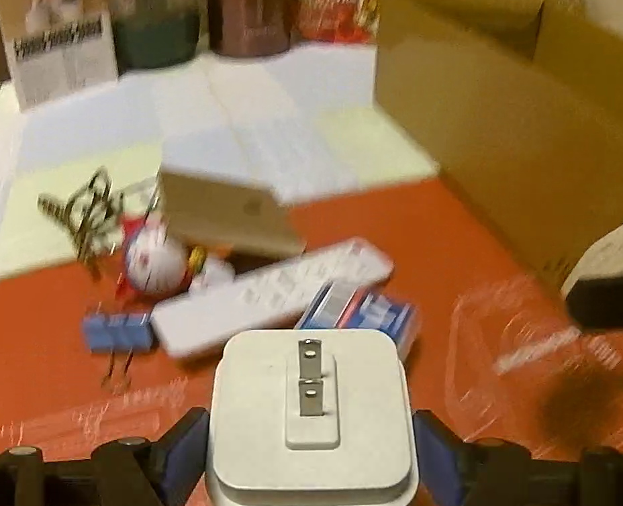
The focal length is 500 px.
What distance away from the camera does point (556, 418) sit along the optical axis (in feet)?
0.780

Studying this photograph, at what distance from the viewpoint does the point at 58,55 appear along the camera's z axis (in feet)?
1.672

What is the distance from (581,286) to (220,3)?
0.576 m

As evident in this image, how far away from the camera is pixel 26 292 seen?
0.305 meters

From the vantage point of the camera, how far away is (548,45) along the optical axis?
500mm

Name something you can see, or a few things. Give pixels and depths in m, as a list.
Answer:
- blue binder clip [119,331]: 0.265 m
- white square charger [310,422]: 0.128 m
- white remote [273,294]: 0.284 m
- open cardboard box [562,140]: 0.261 m
- tan flat box [226,211]: 0.319 m
- blue label [367,315]: 0.253 m

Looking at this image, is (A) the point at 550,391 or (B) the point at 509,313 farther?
(B) the point at 509,313

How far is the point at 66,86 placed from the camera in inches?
21.14

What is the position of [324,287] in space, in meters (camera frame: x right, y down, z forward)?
(0.007, 0.018, 0.271)

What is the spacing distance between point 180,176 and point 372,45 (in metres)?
0.441

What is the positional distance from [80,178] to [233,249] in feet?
0.659

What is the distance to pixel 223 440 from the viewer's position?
0.126 m

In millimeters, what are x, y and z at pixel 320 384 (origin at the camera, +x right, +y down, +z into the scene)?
(2, 36, 134)

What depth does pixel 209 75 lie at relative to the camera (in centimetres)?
57.4

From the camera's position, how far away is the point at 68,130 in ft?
1.560

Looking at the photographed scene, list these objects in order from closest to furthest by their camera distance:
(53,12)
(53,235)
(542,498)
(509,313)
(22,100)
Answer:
(542,498) → (509,313) → (53,235) → (53,12) → (22,100)

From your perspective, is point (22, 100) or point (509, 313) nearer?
point (509, 313)

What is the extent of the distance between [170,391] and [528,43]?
526mm
